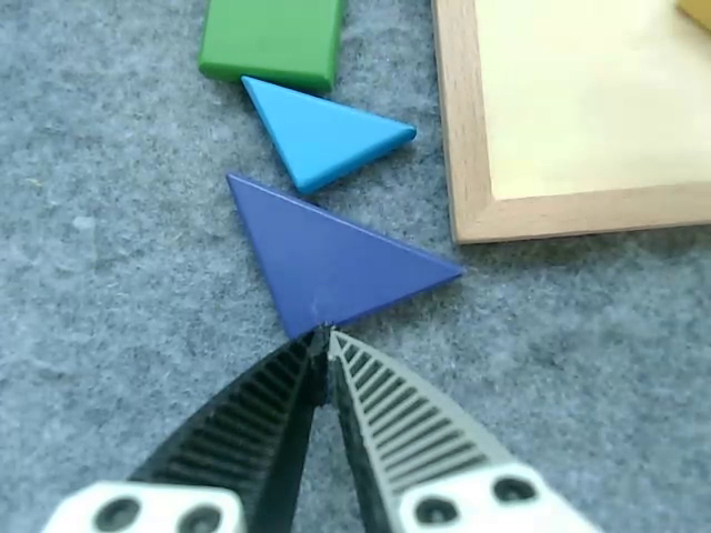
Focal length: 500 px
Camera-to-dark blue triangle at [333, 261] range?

12.4 centimeters

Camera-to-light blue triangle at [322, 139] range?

12.7 centimeters

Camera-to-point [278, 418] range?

9.5 centimeters

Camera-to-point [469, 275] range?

13.0 centimeters

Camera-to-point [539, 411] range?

12.7 centimeters

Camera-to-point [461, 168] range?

12.4 centimeters

